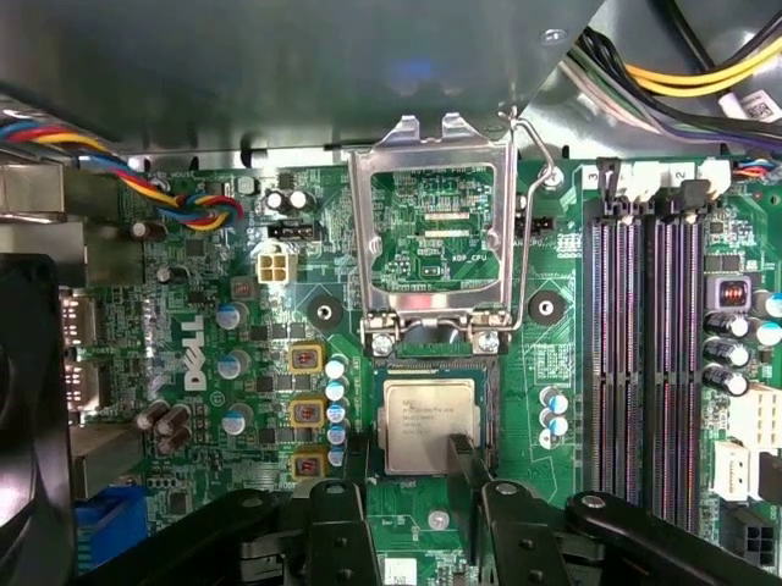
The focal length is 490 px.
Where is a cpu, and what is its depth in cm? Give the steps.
Position in the image: (425, 420)
Edge pixels: (429, 379), (429, 474)
Span in the image = 474 − 379 = 95 px
Actual span ≈ 3.3 cm
Depth = focal length × actual span ÷ span in the image = 490 × 3.3 ÷ 95 = 17.0 cm
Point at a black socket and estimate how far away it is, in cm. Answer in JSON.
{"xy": [430, 364], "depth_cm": 16.4}
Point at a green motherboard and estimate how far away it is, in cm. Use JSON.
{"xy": [208, 403], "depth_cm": 17.0}
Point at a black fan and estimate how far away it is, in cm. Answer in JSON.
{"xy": [26, 415], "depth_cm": 11.4}
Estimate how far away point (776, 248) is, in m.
0.161
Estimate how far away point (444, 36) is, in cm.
9.2
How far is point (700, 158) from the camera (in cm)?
15.9
